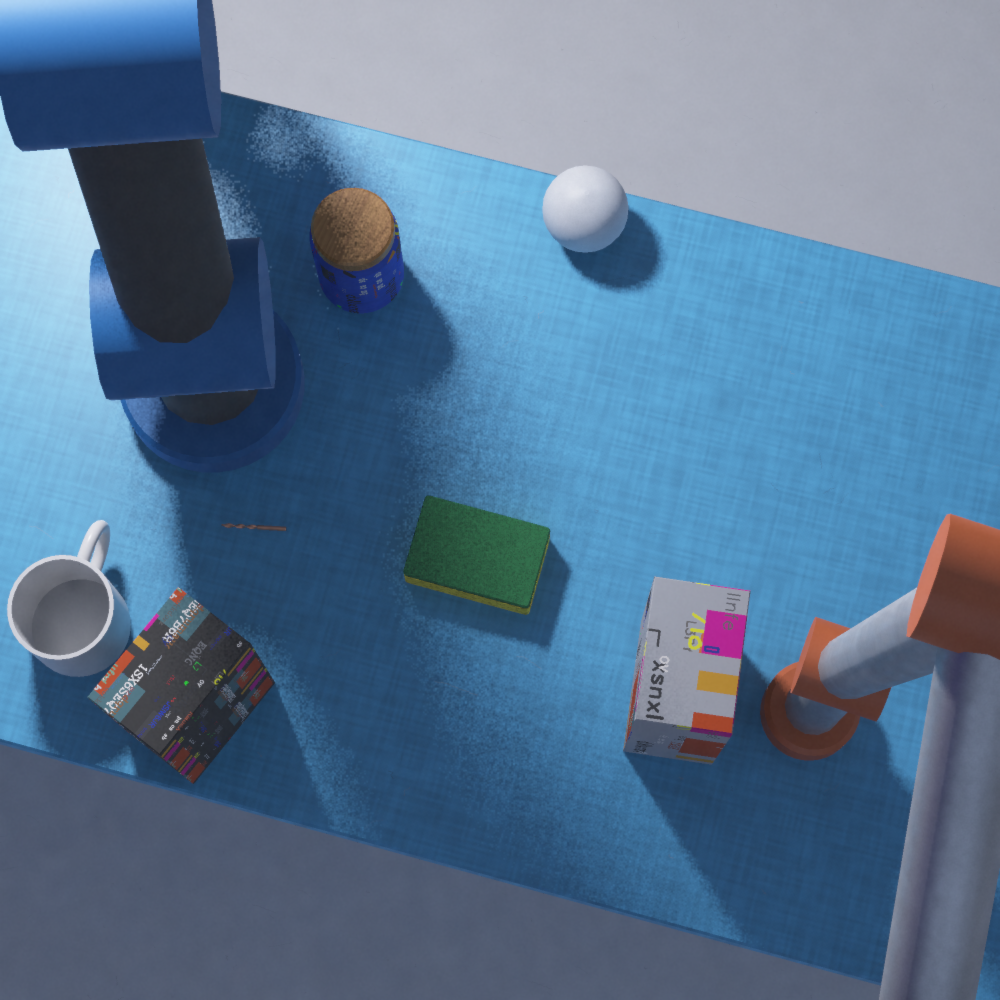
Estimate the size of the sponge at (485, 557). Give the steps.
Physical size ~ 9.9 cm
Endpoints: (413, 537), (540, 572)
Apparent size = sqrt((540 - 413)**2 + (572 - 537)**2) = 132 px
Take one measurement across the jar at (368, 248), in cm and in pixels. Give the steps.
Physical size ~ 6.6 cm
Endpoints: (313, 257), (400, 243)
Apparent size = sqrt((400 - 313)**2 + (257 - 243)**2) = 88 px
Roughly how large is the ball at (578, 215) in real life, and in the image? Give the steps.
Physical size ~ 6.5 cm
Endpoints: (555, 239), (615, 179)
Apparent size = sqrt((615 - 555)**2 + (239 - 179)**2) = 85 px
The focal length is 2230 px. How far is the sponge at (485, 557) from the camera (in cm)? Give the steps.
Depth = focal length * physical size / apparent size = 2230 * 9.9 / 132 = 167.2 cm
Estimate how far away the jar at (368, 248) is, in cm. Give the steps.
Depth = focal length * physical size / apparent size = 2230 * 6.6 / 88 = 167.2 cm
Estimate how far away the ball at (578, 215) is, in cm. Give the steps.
Depth = focal length * physical size / apparent size = 2230 * 6.5 / 85 = 170.5 cm
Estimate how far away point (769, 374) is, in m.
1.736
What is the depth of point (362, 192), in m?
1.659
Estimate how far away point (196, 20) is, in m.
1.261
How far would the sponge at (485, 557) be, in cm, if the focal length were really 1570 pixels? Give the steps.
Depth = focal length * physical size / apparent size = 1570 * 9.9 / 132 = 117.8 cm
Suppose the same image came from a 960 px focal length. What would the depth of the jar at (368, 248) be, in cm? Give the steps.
Depth = focal length * physical size / apparent size = 960 * 6.6 / 88 = 72.0 cm
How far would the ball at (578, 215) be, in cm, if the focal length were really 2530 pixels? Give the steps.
Depth = focal length * physical size / apparent size = 2530 * 6.5 / 85 = 193.5 cm
